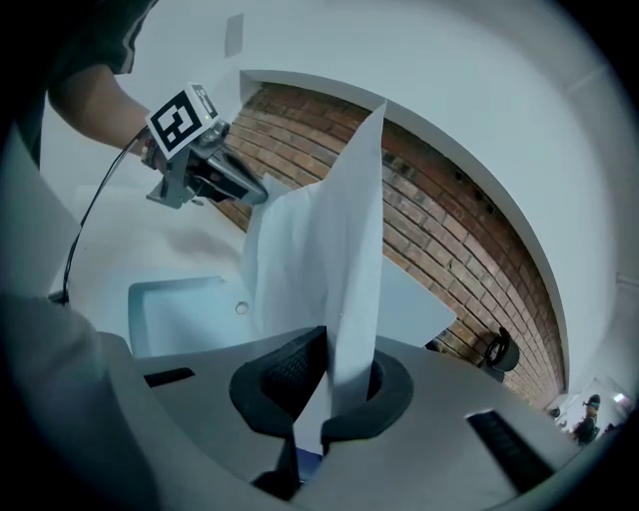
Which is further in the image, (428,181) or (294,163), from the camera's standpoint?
(294,163)

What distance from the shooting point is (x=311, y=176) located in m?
0.52

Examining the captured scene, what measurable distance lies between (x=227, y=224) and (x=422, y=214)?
75.8 centimetres

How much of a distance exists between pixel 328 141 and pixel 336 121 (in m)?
0.10

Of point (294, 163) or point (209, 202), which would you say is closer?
point (294, 163)

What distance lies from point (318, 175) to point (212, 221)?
44.9 centimetres

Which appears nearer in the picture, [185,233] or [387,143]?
[185,233]

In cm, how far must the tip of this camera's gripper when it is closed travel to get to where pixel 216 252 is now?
41.4

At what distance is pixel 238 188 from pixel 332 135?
0.50 m

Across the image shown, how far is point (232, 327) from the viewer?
0.23 m

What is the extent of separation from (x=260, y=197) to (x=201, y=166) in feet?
0.29

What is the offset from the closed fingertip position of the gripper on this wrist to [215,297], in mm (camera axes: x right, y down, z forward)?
(-209, 34, 147)

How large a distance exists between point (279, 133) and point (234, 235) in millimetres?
465

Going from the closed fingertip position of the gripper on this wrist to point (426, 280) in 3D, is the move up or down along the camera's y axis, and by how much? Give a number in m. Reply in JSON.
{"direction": "down", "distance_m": 0.043}

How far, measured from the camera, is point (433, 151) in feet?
1.33

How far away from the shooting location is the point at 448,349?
475 millimetres

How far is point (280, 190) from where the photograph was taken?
209 mm

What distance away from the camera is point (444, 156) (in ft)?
1.31

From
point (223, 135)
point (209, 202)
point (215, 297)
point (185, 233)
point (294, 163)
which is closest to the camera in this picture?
point (223, 135)

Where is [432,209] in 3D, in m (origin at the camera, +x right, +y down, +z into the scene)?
(0.375, -0.156, 0.444)

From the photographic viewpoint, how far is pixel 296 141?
0.51m

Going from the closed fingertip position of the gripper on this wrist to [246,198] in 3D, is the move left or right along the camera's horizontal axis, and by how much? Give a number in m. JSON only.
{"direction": "left", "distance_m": 0.104}

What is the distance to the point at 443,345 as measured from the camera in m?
0.48

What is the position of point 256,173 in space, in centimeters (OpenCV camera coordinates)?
(-29.2, -34.7, 56.5)

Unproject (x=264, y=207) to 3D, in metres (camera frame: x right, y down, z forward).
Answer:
(-0.097, -0.076, 0.228)

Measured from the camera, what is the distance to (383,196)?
47.7 centimetres

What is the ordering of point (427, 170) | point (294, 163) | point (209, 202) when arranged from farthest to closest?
1. point (209, 202)
2. point (294, 163)
3. point (427, 170)
